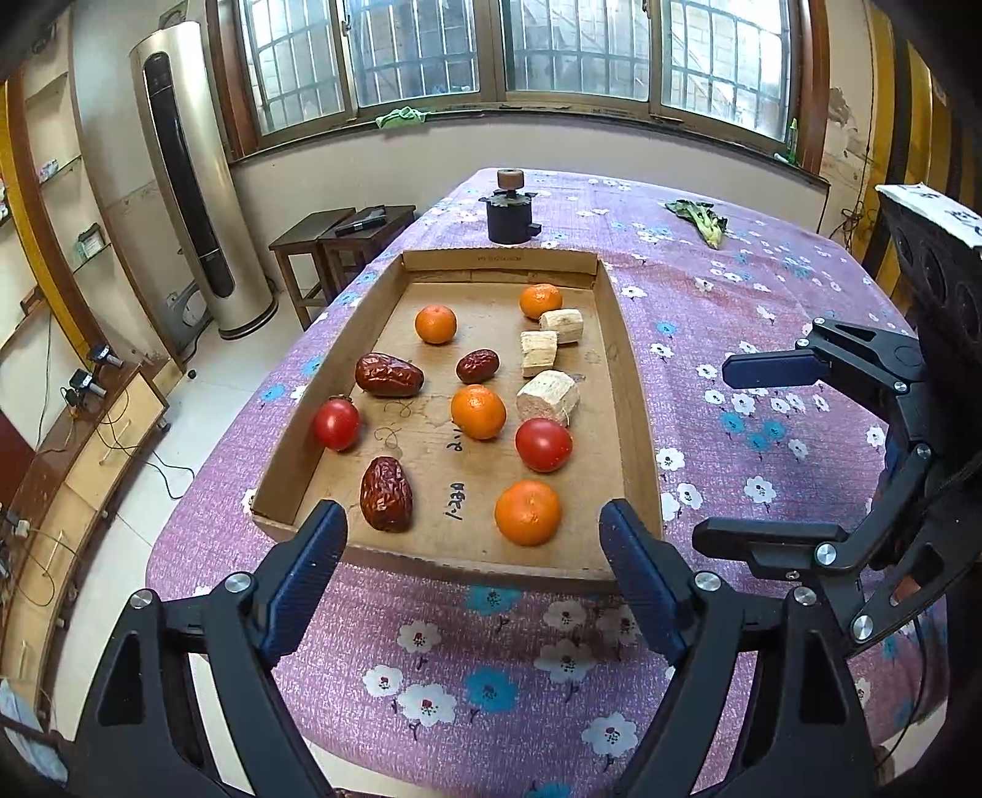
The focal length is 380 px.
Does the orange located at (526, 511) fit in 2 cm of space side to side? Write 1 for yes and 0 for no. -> 0
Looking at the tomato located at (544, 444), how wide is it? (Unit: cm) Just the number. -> 3.2
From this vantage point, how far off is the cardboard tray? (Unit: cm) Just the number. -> 19.1
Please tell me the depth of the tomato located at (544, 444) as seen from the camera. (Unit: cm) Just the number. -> 20.5
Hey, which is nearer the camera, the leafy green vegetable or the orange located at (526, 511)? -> orange
